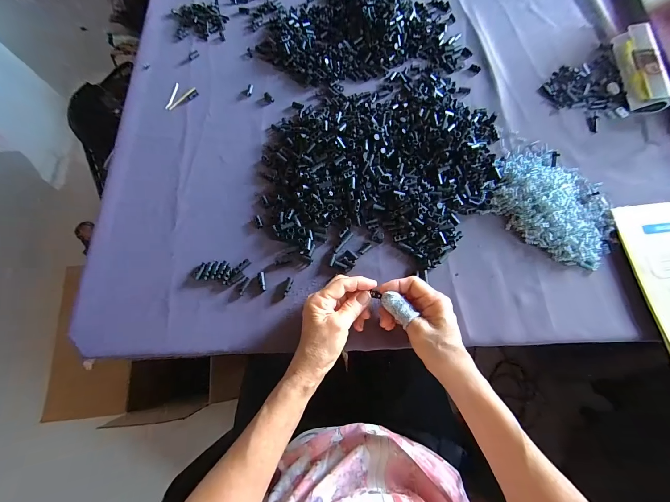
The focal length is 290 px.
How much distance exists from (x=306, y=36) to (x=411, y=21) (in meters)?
0.186

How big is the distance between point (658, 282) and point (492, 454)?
1.015 feet

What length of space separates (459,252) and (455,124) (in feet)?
0.632

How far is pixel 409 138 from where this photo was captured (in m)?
0.422

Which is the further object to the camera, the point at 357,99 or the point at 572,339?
the point at 357,99

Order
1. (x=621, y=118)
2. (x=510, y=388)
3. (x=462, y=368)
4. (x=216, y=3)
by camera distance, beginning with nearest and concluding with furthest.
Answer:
(x=462, y=368) → (x=621, y=118) → (x=216, y=3) → (x=510, y=388)

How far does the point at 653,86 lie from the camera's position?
0.452 m

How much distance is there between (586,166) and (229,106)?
0.568 m

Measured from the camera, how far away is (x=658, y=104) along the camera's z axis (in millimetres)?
450

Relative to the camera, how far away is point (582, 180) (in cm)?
41.7

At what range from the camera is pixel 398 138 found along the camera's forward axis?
42.2 cm

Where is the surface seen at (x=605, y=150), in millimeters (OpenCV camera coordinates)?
(416, -154, 443)

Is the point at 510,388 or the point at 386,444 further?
the point at 510,388

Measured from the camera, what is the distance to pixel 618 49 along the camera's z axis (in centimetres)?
49.4

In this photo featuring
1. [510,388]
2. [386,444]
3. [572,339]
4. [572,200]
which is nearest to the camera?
[386,444]

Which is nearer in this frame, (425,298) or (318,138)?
(425,298)

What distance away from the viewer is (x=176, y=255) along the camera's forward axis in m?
0.401

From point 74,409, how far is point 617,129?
5.270 ft

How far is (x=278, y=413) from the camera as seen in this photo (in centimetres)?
28.6

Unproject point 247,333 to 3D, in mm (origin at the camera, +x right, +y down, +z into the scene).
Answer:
(-111, 105, 366)

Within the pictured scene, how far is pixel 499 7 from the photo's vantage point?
1.774 ft

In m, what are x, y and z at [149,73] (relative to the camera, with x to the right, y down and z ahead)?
(-0.330, -0.317, 0.513)

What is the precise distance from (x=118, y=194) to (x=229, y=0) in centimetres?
45.1
